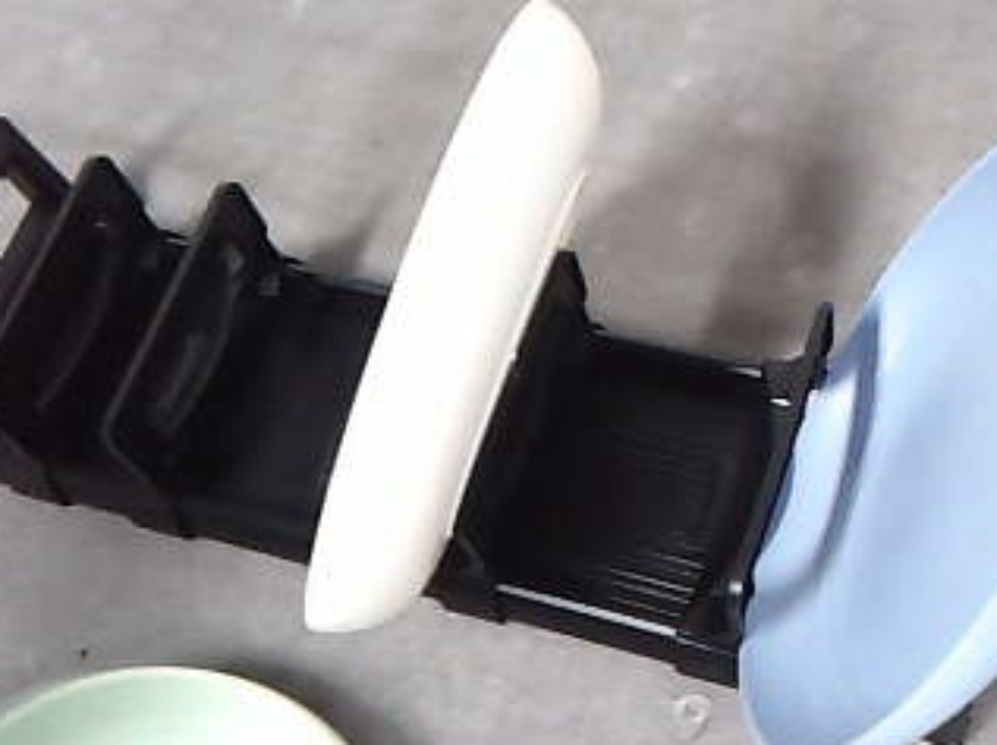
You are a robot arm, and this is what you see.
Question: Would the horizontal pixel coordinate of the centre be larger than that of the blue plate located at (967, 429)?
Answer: no

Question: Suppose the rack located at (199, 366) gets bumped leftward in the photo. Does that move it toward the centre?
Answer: no

